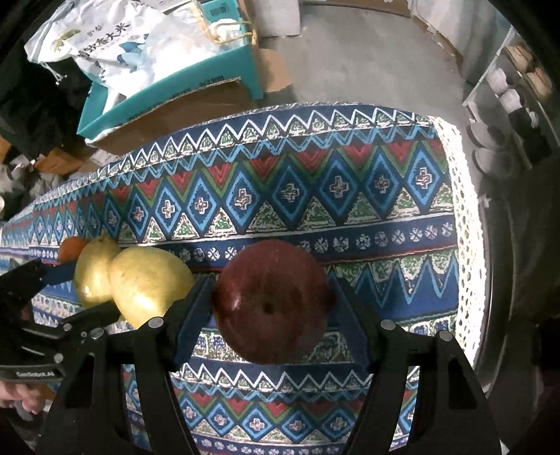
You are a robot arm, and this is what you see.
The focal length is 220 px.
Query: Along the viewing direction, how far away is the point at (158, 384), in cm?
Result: 4
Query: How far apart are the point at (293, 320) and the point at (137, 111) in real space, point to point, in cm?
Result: 37
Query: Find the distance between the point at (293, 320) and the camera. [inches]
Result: 4
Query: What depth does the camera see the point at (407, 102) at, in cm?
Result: 55
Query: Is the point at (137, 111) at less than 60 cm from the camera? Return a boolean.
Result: true
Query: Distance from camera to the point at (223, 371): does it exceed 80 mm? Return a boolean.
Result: true
